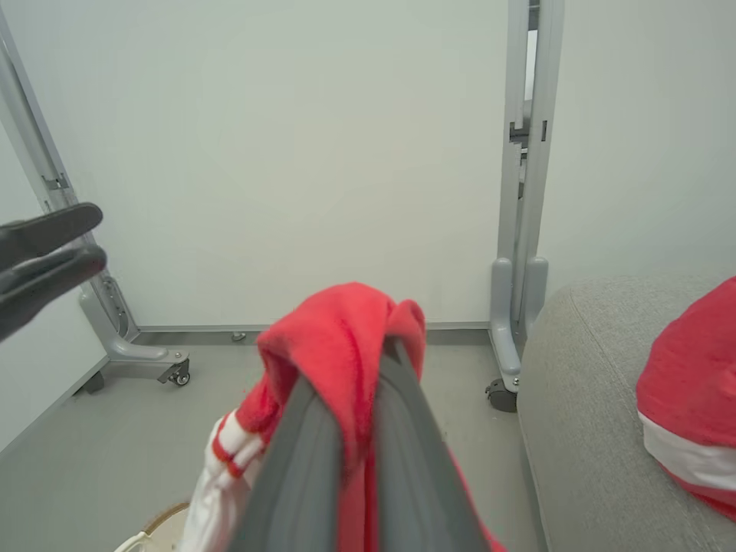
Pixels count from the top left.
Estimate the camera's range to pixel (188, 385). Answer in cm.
~87.6 cm
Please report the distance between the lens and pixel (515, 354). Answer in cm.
~74.9 cm
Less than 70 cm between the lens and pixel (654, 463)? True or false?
True
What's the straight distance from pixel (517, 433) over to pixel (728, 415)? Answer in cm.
~50.2 cm
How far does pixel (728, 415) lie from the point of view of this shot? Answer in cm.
~21.7 cm
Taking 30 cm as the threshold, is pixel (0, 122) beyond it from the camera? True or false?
True
